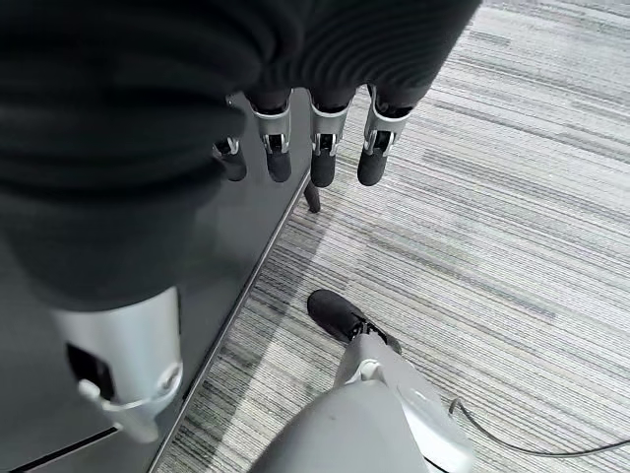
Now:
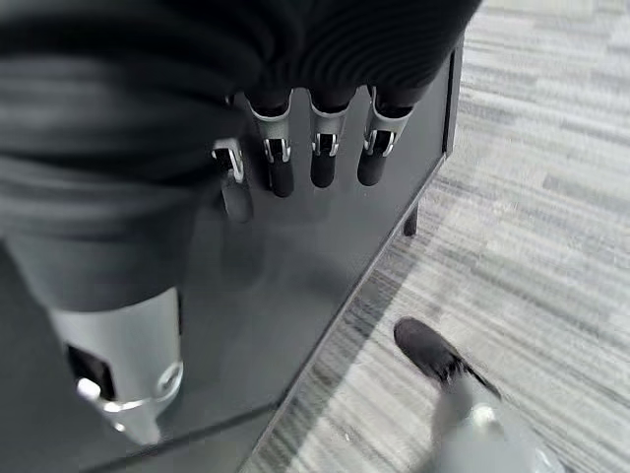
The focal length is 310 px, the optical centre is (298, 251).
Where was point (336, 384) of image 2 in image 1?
[255, 365]
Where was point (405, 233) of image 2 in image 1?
[310, 210]
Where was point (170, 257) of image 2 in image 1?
on the gripper
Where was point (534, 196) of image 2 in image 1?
[416, 169]
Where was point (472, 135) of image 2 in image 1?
[363, 114]
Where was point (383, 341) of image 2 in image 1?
[297, 315]
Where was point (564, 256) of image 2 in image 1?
[441, 219]
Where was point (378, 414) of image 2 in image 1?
[298, 384]
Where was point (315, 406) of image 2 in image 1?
[237, 390]
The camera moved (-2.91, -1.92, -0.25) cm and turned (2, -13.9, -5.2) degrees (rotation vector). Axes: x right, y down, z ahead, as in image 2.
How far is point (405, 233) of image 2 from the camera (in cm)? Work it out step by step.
Match in image 1: (310, 210)
Lens distortion: small
Without the rotation = (310, 210) rotated by (-2, 13.9, 5.2) degrees = (391, 224)
Shift in x = 391 - 405 = -14 px
Pixels from centre = 391 - 298 = 93 px
Depth = (focal length * move right - pixels from centre * move ahead) / shift = (310 * (-2.91) - 93 * (-0.25)) / (-14) = (-902.1 - (-23.25)) / (-14) = -878.85 / (-14) = 62.8 cm
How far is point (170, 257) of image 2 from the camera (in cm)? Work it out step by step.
Match in image 1: it moves with the camera, so can't triangulate
Depth by eye ≈ 7.0 cm
